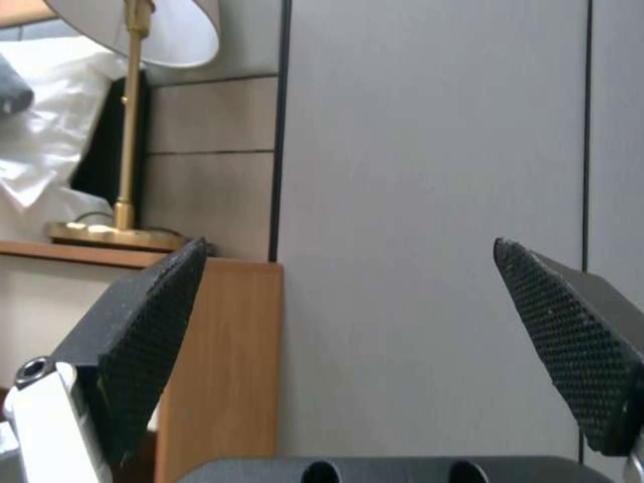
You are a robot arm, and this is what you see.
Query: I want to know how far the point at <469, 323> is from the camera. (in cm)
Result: 51.6 cm
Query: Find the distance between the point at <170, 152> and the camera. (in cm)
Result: 75.4 cm
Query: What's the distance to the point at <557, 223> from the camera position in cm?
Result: 47.3 cm
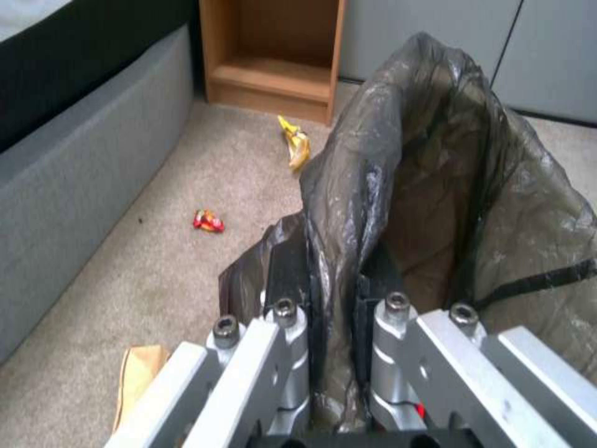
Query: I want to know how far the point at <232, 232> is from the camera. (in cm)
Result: 58.8 cm
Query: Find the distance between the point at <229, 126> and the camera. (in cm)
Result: 84.3 cm
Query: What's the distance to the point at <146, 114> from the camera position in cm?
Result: 60.0 cm
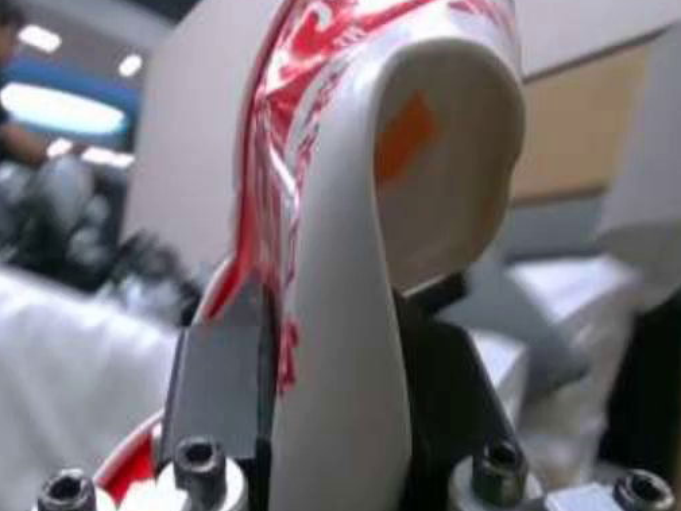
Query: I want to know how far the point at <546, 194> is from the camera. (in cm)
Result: 137.8 cm
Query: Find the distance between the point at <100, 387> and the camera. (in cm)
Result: 59.9 cm
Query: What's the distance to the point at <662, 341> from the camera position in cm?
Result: 111.6 cm
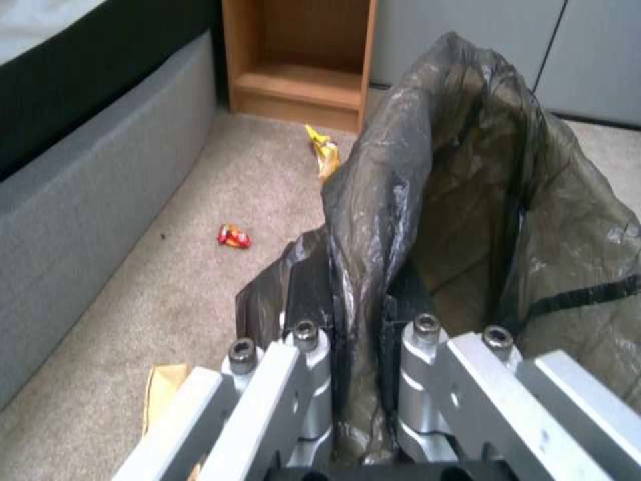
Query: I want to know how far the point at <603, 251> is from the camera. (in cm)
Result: 14.8 cm
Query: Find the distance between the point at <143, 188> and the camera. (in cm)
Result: 56.4 cm
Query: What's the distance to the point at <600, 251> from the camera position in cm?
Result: 14.9 cm
